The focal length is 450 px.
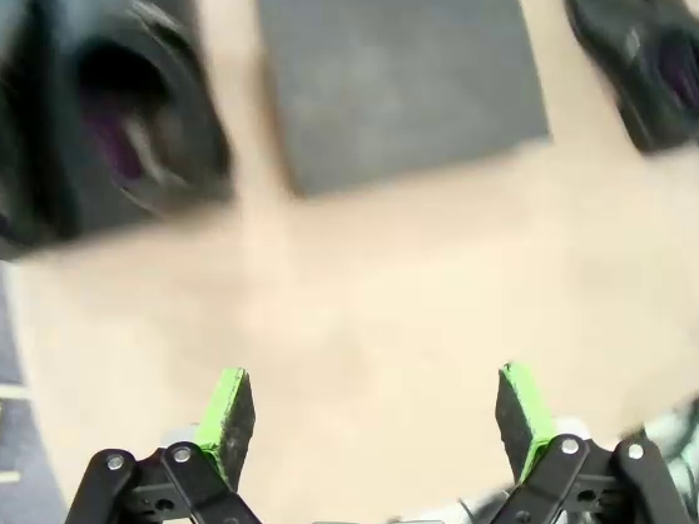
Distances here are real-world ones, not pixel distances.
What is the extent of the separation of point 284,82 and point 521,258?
25.5cm

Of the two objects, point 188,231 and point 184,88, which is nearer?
point 184,88

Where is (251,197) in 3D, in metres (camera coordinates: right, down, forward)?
(-0.085, -0.055, 0.382)

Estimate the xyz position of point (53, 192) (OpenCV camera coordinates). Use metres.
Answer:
(-0.219, -0.050, 0.282)

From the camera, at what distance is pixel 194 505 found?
0.08 metres

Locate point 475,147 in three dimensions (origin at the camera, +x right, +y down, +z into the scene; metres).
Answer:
(0.098, -0.089, 0.335)

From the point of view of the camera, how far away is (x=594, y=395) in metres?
0.39

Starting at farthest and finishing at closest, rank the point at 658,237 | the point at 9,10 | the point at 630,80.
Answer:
the point at 658,237 > the point at 630,80 > the point at 9,10

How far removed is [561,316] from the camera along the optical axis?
0.39 meters

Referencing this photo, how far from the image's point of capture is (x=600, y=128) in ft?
1.33

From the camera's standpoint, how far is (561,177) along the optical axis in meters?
0.40

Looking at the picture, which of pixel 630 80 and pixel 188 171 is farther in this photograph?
pixel 630 80

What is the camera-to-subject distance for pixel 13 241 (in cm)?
23.3

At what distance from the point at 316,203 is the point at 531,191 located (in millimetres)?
200

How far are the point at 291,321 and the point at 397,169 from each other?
153 mm

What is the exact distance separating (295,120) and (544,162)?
0.24m

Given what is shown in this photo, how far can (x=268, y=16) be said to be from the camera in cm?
29.9

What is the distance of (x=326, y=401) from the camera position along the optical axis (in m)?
0.38

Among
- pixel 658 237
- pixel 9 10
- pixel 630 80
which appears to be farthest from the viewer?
pixel 658 237

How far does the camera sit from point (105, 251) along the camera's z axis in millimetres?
372

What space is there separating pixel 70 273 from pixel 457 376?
1.206 ft

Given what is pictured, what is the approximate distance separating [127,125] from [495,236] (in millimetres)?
314

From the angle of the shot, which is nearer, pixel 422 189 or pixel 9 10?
pixel 9 10
